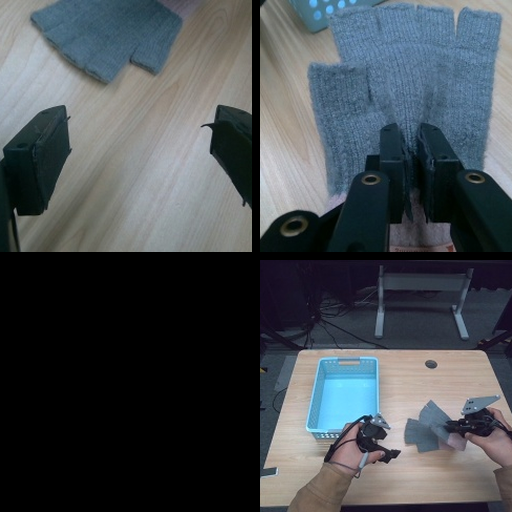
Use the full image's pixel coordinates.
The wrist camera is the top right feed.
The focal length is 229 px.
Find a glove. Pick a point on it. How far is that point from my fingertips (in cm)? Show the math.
Where the fingertips would meet: pixel (406, 139), depth ~ 11.2 cm
Glove: pixel (408, 67), depth ~ 11.0 cm
Ahead = object depth - fingertip depth = 11.0 - 11.2 = -0.2 cm
Right of the fingertips ~ 0.1 cm
Down from the fingertips ~ -3.5 cm
Straight-line distance = sqrt(ahead**2 + right**2 + down**2) = sqrt((-0.2)**2 + 0.1**2 + (-3.5)**2) = 3.5 cm
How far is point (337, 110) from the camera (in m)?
0.106
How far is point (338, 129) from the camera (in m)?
0.107
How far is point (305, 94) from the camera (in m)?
0.231
